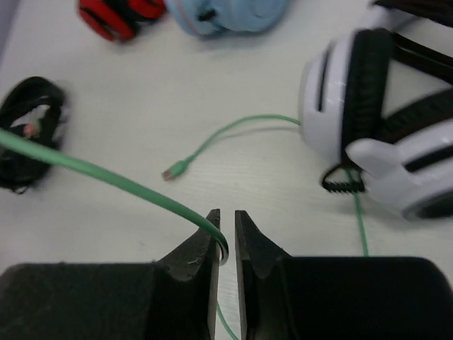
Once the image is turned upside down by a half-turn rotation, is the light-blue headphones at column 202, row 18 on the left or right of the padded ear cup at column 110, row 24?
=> Left.
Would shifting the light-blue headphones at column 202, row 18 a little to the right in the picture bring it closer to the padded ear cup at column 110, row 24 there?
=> No.
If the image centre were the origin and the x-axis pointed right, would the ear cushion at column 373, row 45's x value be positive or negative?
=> Positive.
